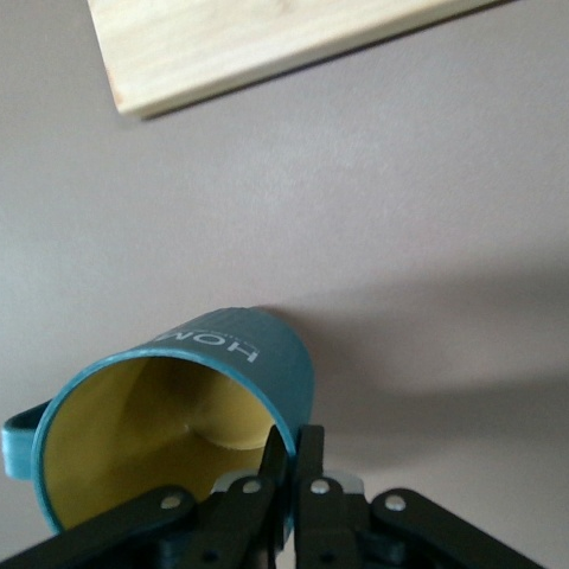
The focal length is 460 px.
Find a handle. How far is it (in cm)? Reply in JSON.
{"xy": [17, 433], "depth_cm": 15.6}
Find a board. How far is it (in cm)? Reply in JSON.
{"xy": [173, 53], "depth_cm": 22.7}
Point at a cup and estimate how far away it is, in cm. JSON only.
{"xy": [178, 409], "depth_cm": 21.9}
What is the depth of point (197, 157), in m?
0.244
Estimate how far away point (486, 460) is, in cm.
22.9
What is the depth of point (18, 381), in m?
0.294
